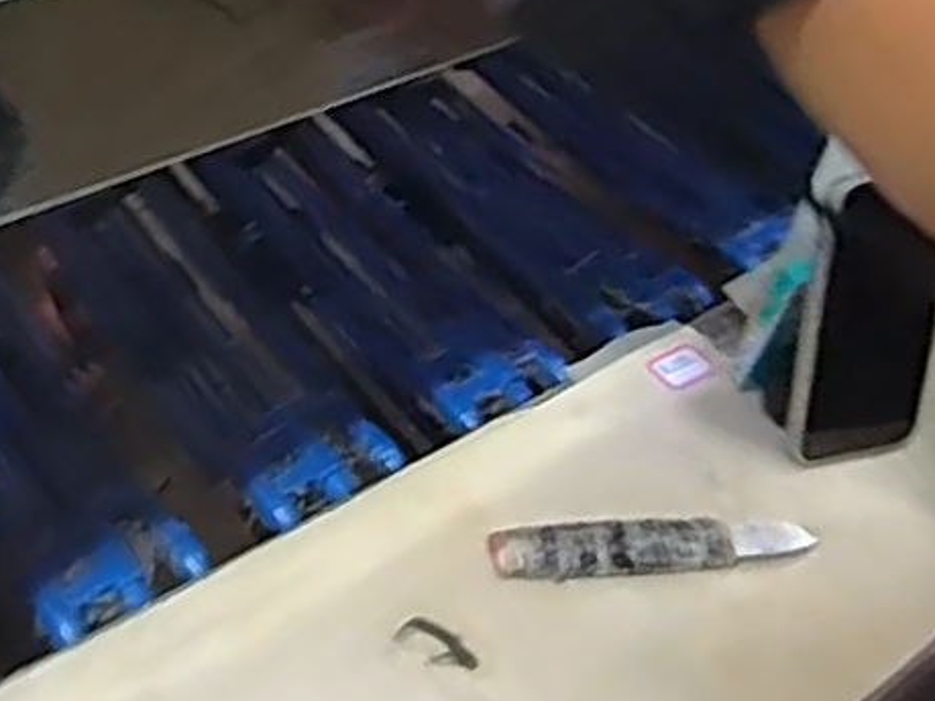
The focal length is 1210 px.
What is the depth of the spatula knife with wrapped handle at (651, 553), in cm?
60.9
